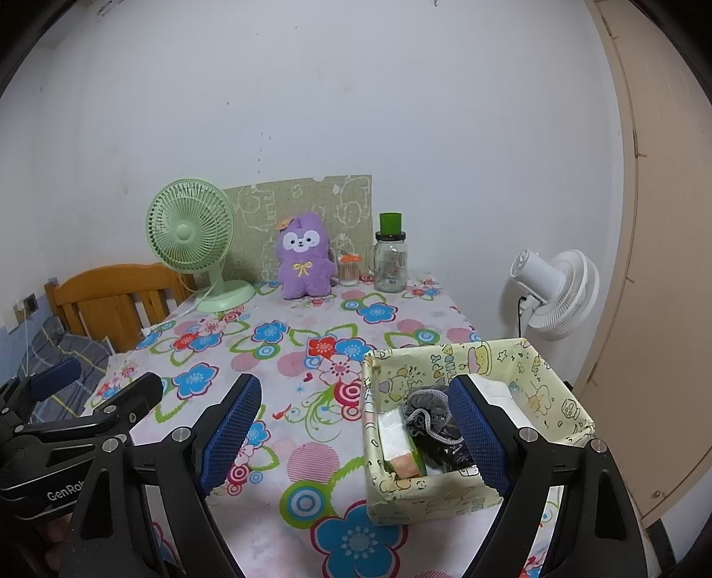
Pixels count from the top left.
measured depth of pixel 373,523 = 18.5 centimeters
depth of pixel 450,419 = 20.8 centimeters
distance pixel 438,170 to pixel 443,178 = 2.6 centimeters
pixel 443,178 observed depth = 67.3 centimeters
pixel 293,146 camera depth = 62.0 centimeters
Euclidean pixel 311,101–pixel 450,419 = 75.2 centimeters
